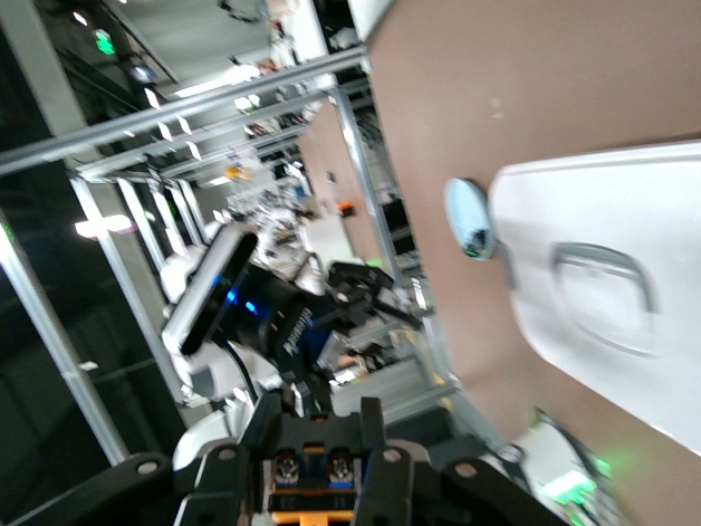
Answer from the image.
point (684, 239) z distance from camera (centimetres) = 28.0
nearer the camera, point (621, 481) or point (650, 74) = point (650, 74)
point (568, 248) z distance from camera (centimetres) = 39.7
sensor-to-point (531, 170) distance (centimetres) = 41.4
depth of point (505, 359) (centimetres) = 104.6
point (449, 218) z distance from camera (centimetres) = 108.8
point (531, 170) → point (568, 248) length (centimetres) = 8.2
